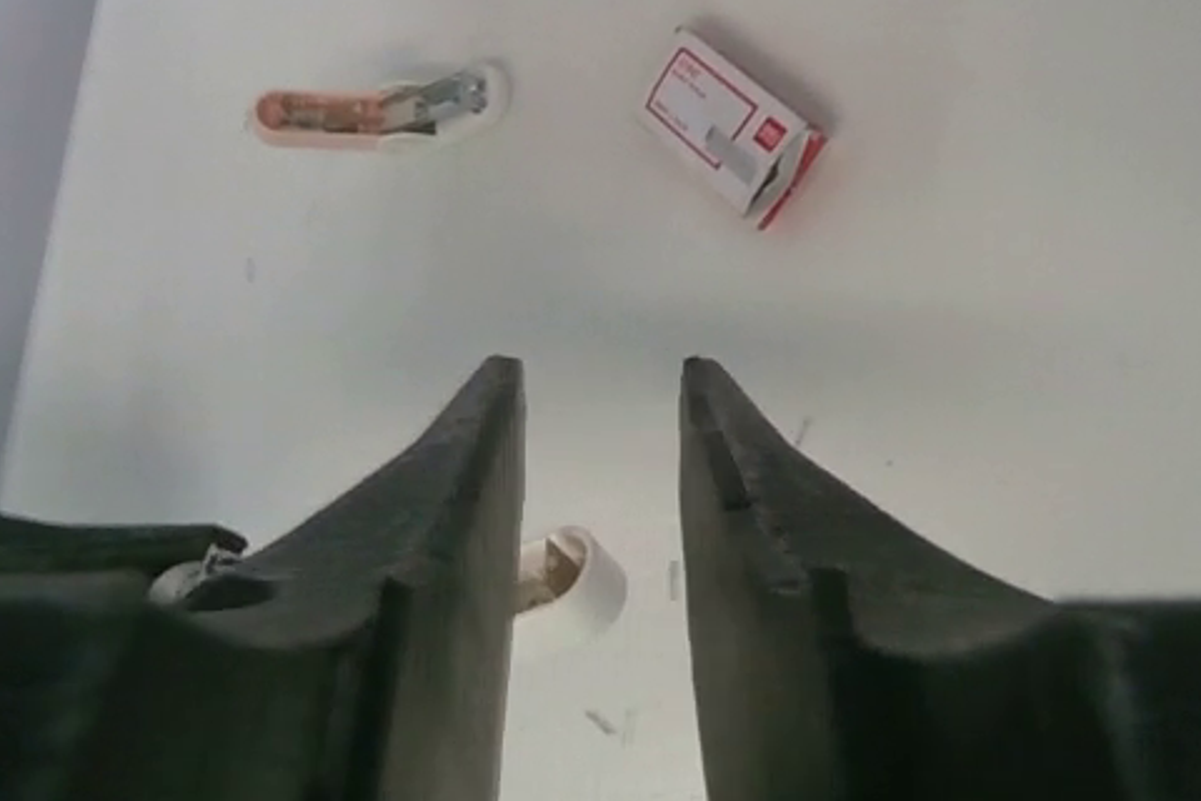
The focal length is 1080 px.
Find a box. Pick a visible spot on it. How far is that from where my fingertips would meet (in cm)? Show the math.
Where the fingertips would meet: at (598, 375), depth ≈ 14.9 cm
Box: at (731, 131), depth ≈ 36.6 cm
Forward = object depth − fingertip depth = 36.6 − 14.9 = 21.7 cm
Right of the fingertips ≈ 4.2 cm
Down from the fingertips ≈ -5.8 cm
Total distance = √(forward² + right² + down²) = √(21.7² + 4.2² + (-5.8)²) = 22.9 cm
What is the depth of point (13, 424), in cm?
72.8
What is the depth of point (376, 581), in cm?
7.5
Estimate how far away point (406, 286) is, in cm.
48.6
